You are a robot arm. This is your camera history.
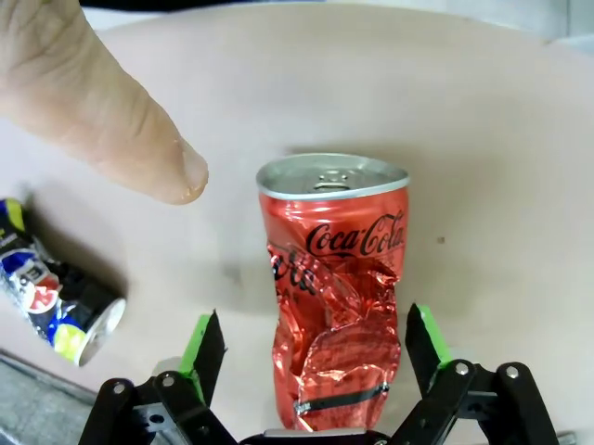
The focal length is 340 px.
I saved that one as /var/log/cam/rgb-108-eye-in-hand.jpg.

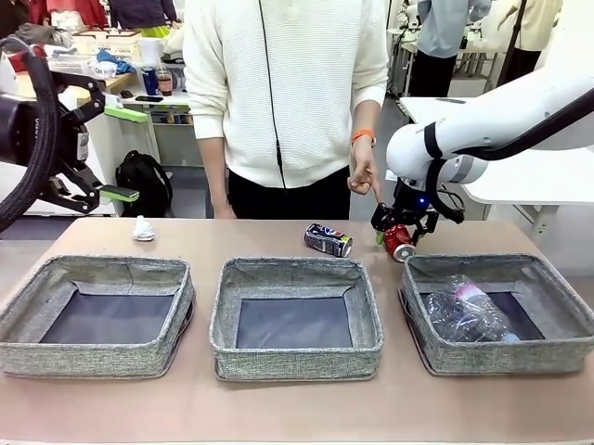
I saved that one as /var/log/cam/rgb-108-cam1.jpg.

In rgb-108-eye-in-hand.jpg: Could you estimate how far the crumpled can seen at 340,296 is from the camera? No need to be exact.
11 cm
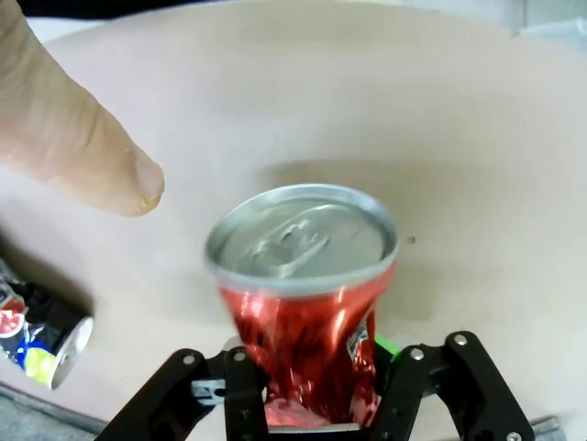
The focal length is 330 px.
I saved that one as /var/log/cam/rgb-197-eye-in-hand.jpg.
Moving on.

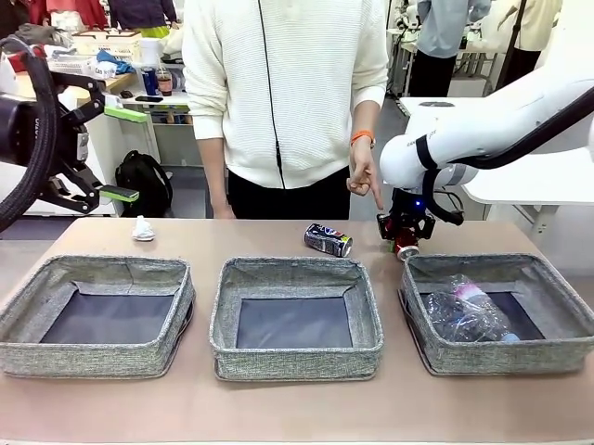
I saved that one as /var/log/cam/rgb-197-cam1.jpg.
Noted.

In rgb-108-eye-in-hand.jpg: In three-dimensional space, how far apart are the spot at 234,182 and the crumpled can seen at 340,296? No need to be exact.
7 cm
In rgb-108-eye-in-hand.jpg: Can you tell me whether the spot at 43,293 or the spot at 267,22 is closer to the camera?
The spot at 267,22
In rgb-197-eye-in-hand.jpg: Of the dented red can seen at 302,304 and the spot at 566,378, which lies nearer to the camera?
The dented red can seen at 302,304
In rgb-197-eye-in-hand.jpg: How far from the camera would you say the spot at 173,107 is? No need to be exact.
12 cm
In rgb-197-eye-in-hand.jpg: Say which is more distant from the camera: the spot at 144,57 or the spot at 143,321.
The spot at 143,321
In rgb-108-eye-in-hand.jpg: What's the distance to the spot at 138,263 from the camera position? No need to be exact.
17 cm
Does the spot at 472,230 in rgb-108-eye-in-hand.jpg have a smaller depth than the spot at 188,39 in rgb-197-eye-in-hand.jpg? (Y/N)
N
